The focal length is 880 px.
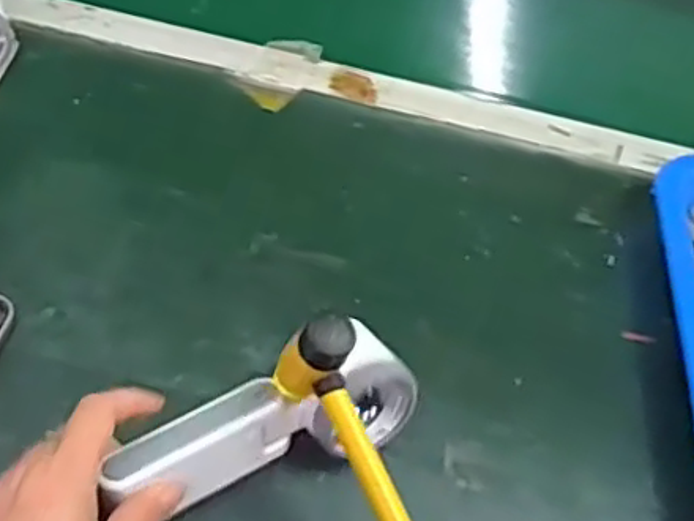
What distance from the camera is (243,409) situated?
17.46 inches

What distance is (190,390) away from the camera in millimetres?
493

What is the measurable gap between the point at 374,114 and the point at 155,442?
1.085 feet

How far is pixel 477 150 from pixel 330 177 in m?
0.11

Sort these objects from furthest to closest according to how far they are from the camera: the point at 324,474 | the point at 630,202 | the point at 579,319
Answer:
the point at 630,202
the point at 579,319
the point at 324,474

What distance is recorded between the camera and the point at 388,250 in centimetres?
58.8

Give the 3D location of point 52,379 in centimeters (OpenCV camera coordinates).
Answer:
(-16.3, 6.6, 47.4)

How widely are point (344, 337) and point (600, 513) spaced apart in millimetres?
197

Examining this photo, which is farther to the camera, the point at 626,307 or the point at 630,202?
the point at 630,202

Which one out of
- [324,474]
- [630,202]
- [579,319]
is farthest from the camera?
[630,202]

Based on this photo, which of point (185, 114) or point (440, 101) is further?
point (440, 101)

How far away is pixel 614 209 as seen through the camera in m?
0.66

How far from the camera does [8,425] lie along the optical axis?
17.81 inches

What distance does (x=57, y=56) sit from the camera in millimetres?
631

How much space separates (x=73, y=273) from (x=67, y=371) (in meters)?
0.07

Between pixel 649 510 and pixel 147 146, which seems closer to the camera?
pixel 649 510

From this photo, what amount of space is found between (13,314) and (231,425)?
0.15m

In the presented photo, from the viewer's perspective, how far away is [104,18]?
0.67m

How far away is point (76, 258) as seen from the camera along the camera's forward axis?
1.729ft

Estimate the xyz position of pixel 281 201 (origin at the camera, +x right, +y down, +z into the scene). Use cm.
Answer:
(-4.5, -4.0, 60.0)

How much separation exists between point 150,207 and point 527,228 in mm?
258

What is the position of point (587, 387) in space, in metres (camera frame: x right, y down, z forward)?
(0.140, 0.075, 0.556)

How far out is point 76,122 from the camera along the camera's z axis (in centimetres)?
59.7
